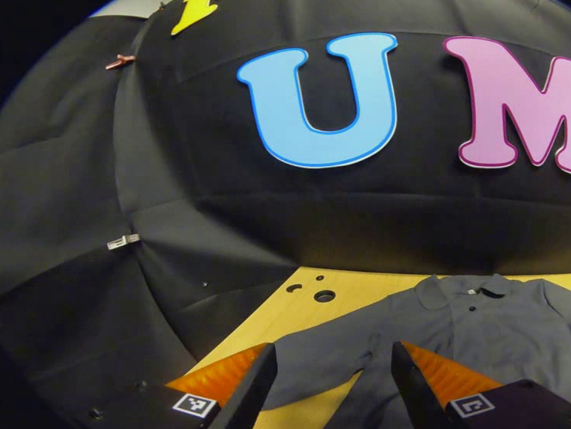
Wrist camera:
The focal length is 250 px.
<question>What's the depth to pixel (284, 226) (cm)? Tell me briefly.</question>
<answer>Its depth is about 62.6 centimeters.</answer>
<question>Tell me how far into the scene the garment seen at (497, 332) sits, measured from the camera. In cm, please. Tell me briefly.</question>
<answer>Approximately 26.7 centimeters.</answer>
<question>How far is the garment seen at (497, 332) to pixel (509, 126) (cm)? Tell me briefly.</question>
<answer>I get 42.3 centimeters.</answer>
<question>How far is pixel (515, 373) from where the picture was taken (cm)? Tell me briefly.</question>
<answer>16.2 centimeters or so.</answer>
